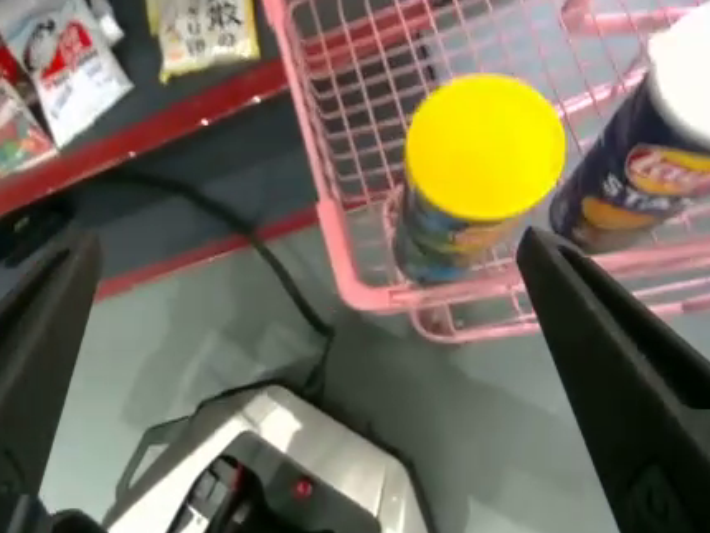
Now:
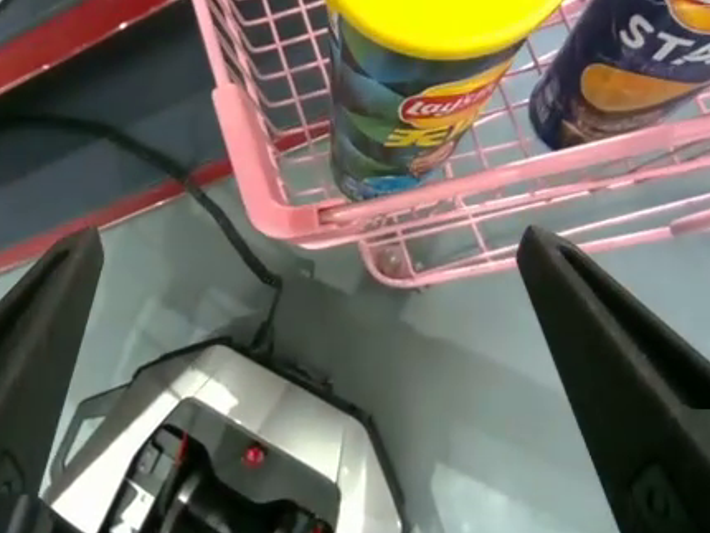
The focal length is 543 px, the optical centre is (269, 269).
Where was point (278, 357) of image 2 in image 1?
[328, 398]
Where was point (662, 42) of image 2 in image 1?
[629, 194]
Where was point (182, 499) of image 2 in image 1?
[235, 524]
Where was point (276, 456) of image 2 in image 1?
[324, 490]
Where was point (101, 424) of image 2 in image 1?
[164, 451]
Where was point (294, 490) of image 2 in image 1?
[338, 522]
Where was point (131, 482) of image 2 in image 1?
[189, 506]
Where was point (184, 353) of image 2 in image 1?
[244, 391]
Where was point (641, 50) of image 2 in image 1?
[617, 196]
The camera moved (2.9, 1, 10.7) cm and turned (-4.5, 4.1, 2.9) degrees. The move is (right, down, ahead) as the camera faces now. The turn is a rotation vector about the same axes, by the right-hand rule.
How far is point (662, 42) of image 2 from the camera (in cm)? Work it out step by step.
In image 1: (629, 194)
Lens distortion: small
Corrected for the turn = (629, 194) rotated by (4.5, -4.1, -2.9) degrees = (575, 137)
Disparity in y = 137 - 42 = 95 px
Pixels from centre = 137 - 269 = -132 px
Depth = (focal length · move down - pixels from centre · move ahead) / disparity = (543 · 1 - (-132) · 10.7) / 95 = (543 - (-1412.4)) / 95 = 1955.4 / 95 = 20.6 cm
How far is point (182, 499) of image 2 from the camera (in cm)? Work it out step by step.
In image 1: (235, 524)
Lens distortion: small
Corrected for the turn = (235, 524) rotated by (4.5, -4.1, -2.9) degrees = (209, 477)
Disparity in x = 209 - 182 = 27 px
Pixels from centre = 209 - 269 = -60 px
Depth = (focal length · move right - pixels from centre · move ahead) / disparity = (543 · 2.9 - (-60) · 10.7) / 27 = (1574.7 - (-642)) / 27 = 2216.7 / 27 = 82.1 cm
